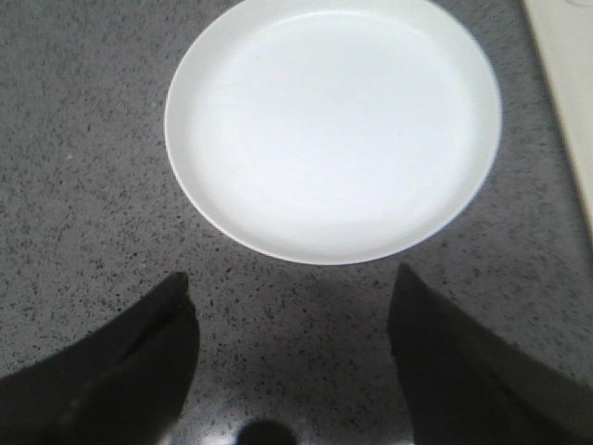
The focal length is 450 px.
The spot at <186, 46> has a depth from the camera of 30.7 cm.
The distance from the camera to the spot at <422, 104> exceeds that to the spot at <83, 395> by 20.0 cm.
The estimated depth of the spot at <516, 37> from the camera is 27.7 cm.
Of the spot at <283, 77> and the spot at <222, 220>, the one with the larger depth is the spot at <283, 77>.
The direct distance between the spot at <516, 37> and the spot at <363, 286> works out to 17.9 cm.
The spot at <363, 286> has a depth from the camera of 23.1 cm.
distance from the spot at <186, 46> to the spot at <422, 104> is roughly 16.0 cm
